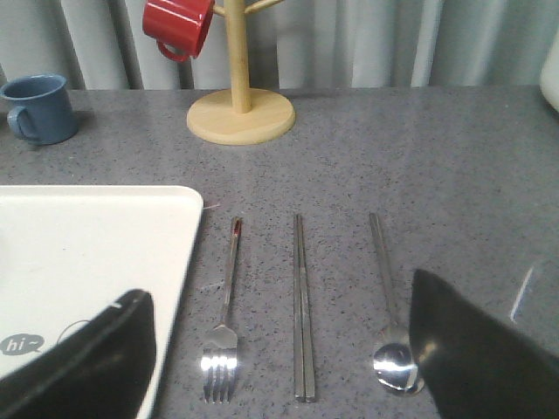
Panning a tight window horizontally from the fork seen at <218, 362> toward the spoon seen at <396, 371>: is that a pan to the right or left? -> right
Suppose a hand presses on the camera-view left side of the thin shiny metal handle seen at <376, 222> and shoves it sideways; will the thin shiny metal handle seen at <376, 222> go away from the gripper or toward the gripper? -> away from the gripper
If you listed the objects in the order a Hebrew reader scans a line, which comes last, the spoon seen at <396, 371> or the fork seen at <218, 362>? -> the fork
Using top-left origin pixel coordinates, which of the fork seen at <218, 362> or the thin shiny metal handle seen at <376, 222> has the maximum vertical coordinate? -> the fork
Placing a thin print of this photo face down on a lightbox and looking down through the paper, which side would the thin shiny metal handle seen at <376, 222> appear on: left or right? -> left
